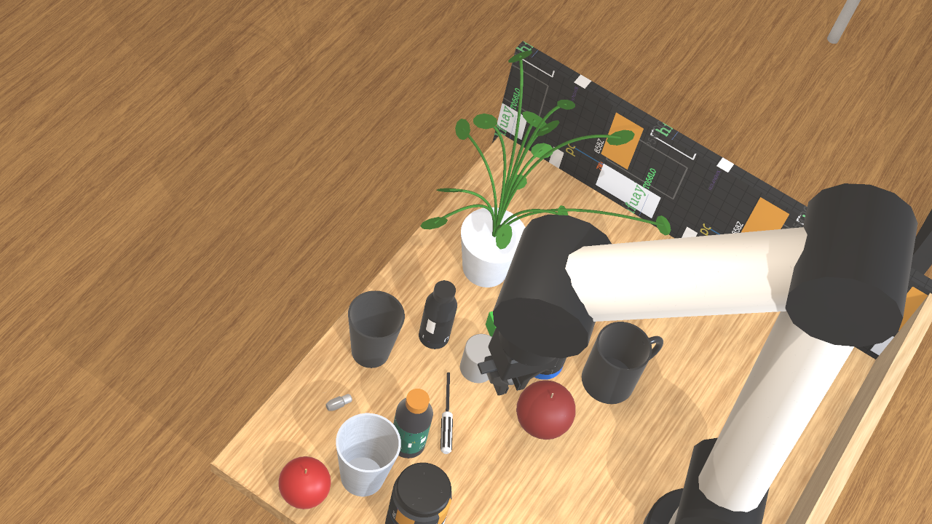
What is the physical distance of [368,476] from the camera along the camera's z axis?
168.0 centimetres

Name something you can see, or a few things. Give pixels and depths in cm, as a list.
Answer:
- cylinder [475,356]: 183.5 cm
- mug [622,354]: 191.1 cm

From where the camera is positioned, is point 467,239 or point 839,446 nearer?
point 839,446

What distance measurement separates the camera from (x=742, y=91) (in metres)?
3.10

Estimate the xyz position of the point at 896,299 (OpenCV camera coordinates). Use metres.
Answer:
(0.382, 0.033, 1.171)

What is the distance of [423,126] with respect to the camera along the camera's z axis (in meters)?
2.91

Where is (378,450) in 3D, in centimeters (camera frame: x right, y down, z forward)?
(-11.7, 25.1, 176.2)

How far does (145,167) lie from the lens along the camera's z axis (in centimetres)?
274.3

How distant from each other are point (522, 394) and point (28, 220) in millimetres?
1281

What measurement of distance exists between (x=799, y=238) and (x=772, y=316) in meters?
0.80

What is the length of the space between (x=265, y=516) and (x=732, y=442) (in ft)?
3.67

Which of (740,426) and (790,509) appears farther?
(790,509)

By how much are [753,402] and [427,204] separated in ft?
4.78

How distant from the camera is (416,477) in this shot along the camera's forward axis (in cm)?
164.2

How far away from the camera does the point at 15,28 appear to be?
2.90 metres

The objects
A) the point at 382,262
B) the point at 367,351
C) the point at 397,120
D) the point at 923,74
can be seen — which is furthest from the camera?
the point at 923,74

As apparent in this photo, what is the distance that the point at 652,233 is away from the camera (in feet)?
6.78

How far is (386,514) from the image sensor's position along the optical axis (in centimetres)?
174.9
